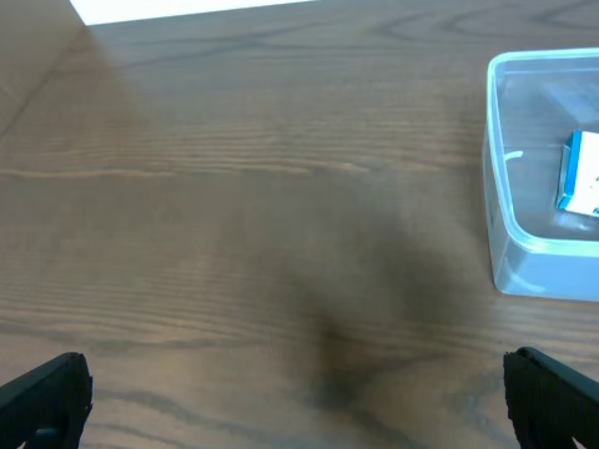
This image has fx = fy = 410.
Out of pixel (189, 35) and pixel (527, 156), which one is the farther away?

pixel (189, 35)

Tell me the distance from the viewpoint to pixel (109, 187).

about 0.476m

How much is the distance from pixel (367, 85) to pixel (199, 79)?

about 0.236m

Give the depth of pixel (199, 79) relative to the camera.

about 0.564m

